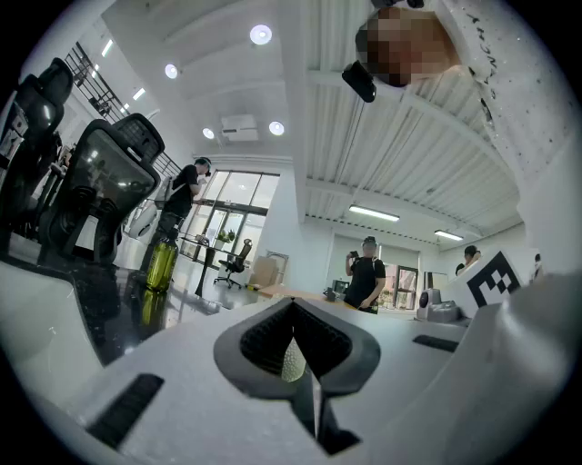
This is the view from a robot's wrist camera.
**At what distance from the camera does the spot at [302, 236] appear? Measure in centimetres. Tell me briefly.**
Somewhere near 441 cm.

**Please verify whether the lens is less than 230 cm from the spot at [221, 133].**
No.

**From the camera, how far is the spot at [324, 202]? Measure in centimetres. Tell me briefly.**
Roughly 369 cm from the viewpoint.

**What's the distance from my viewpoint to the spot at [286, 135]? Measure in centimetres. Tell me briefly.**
423 cm, roughly.

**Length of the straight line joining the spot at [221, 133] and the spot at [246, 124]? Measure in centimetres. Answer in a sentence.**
My estimate is 136 cm.

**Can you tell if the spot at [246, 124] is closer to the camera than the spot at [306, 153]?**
No.

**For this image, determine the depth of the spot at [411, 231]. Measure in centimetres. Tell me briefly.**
Looks like 362 cm.

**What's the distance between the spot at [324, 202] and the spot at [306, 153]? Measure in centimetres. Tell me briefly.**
About 169 cm.

